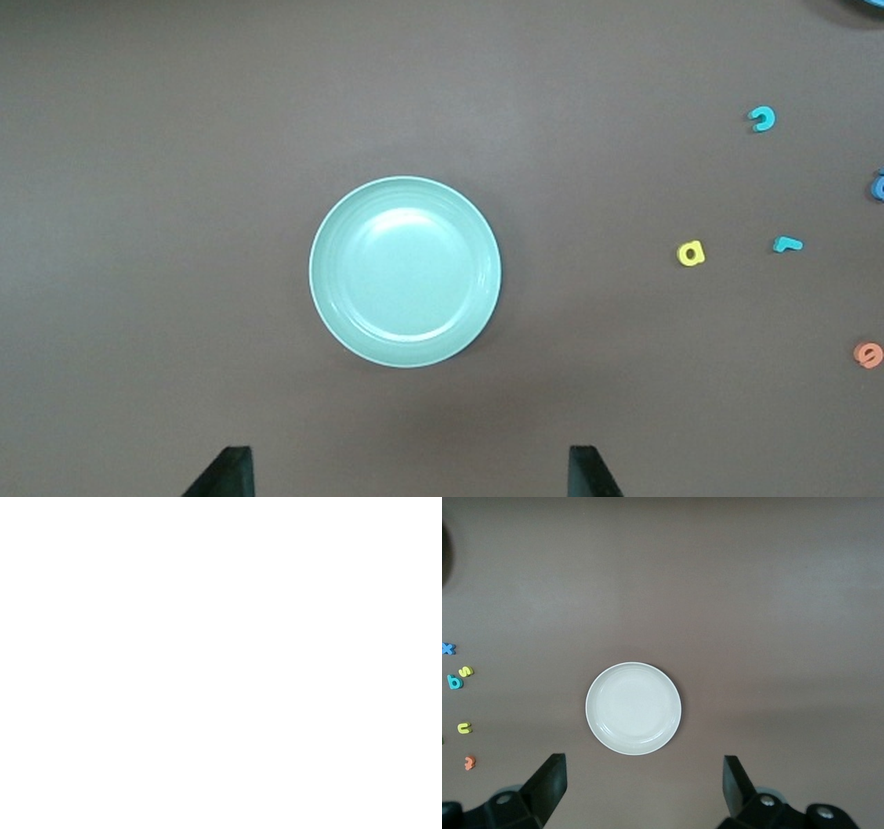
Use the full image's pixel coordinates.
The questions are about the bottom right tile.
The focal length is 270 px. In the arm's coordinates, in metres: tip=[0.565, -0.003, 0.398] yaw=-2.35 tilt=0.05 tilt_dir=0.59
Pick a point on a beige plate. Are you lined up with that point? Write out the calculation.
Beige plate: pixel (633, 708)
Where the gripper would land: (667, 672)
Error right in the image: about -0.073 m
Error up in the image: about -0.077 m
Image right, in the arm's axes = (cos(yaw), sin(yaw)) = (cos(-2.35), sin(-2.35)) = (-0.703, -0.711)
Image up, in the arm's axes = (-sin(yaw), cos(yaw)) = (0.711, -0.703)
Move = error right * image right + error up * image up = -0.073 * (-0.703, -0.711) + (-0.077) * (0.711, -0.703) = (-0.003, 0.106) m
Target = tip + move = (0.565, -0.003) + (-0.003, 0.106) = (0.562, 0.103) m
Distance to move = sqrt((-0.003)^2 + 0.106^2) = 0.106 m
Lined up (within 0.02 m)? 0.106 >= 0.02, so no
